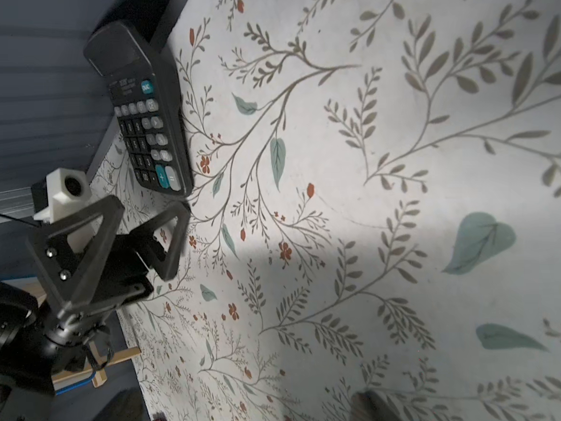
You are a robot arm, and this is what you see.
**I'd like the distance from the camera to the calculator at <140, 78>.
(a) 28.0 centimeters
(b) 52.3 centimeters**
(a)

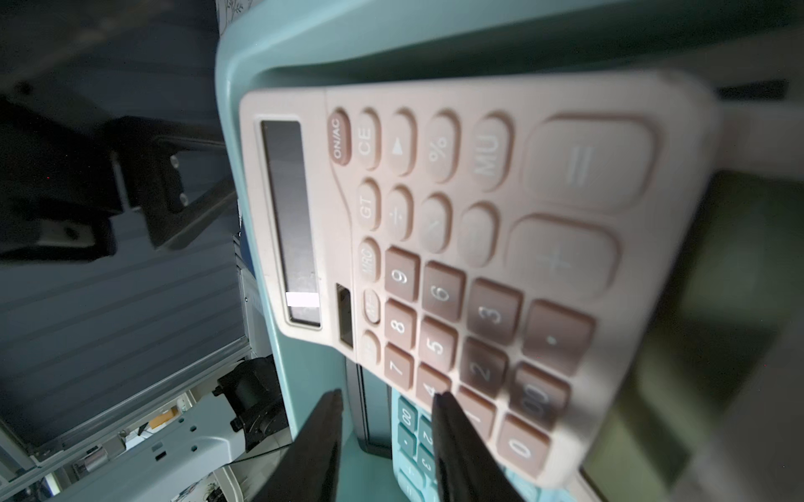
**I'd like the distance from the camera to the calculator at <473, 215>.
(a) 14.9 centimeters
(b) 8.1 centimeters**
(b)

